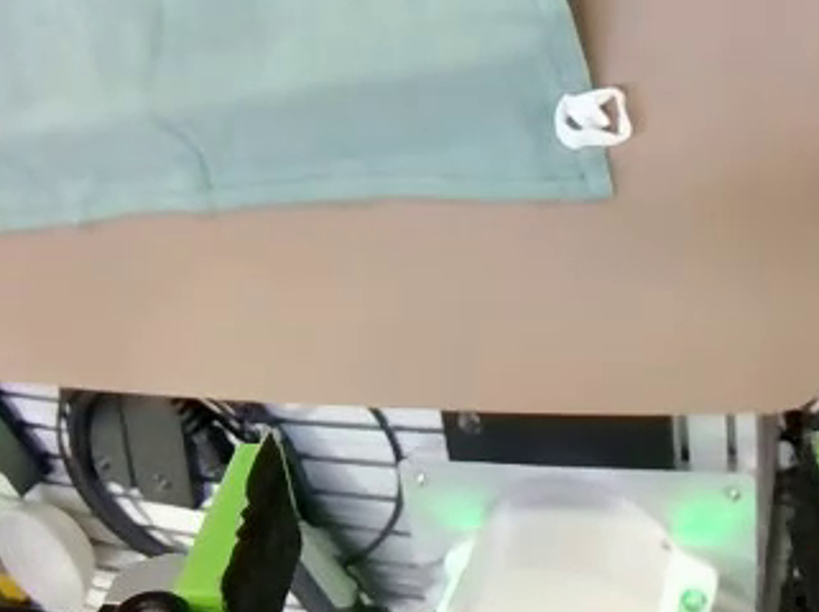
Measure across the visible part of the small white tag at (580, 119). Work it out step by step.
Actual span ≈ 3.0 cm
Endpoints: (554, 122), (627, 115)
Span in the image = √((627 − 554)² + (122 − 115)²) = 73 px
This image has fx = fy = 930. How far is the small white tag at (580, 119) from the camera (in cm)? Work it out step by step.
Depth = focal length × actual span ÷ span in the image = 930 × 3.0 ÷ 73 = 38.2 cm
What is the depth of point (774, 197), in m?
0.359
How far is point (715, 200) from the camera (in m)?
0.367
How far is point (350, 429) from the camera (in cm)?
63.7
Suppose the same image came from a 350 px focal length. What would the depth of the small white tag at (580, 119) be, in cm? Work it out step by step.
Depth = focal length × actual span ÷ span in the image = 350 × 3.0 ÷ 73 = 14.4 cm
